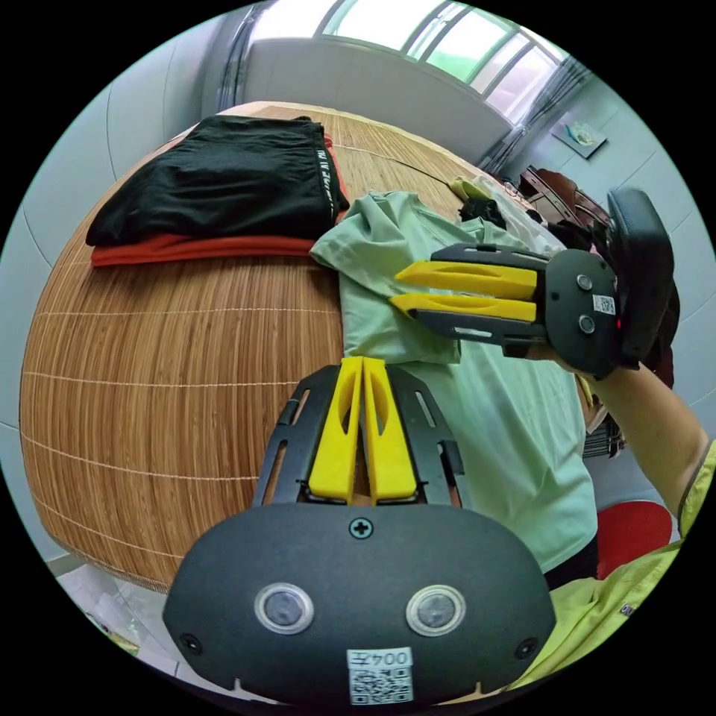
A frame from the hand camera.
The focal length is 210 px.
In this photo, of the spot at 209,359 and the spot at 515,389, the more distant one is the spot at 515,389.
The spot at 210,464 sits 109 millimetres from the camera.
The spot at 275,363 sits 146 millimetres from the camera.
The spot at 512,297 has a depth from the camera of 116 millimetres.
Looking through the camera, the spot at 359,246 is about 176 millimetres away.
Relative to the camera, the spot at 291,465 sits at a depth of 66 millimetres.
